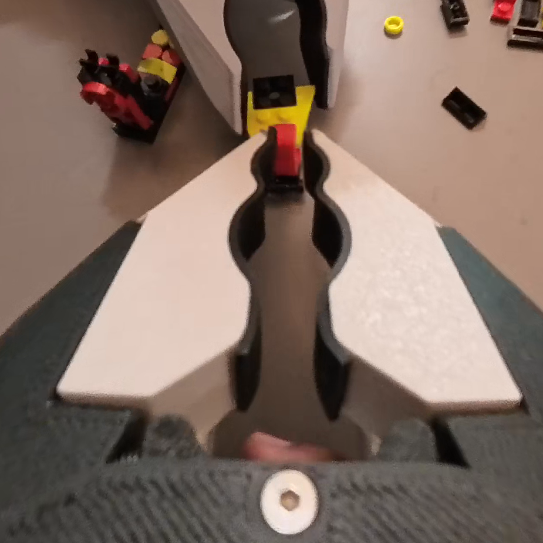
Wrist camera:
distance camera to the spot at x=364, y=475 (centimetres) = 5.8
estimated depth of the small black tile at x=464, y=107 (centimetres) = 17.2
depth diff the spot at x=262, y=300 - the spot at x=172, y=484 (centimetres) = 11.1
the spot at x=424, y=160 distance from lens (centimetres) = 17.2
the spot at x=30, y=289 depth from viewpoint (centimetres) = 18.0
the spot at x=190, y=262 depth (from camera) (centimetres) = 8.7
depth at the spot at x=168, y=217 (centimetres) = 9.7
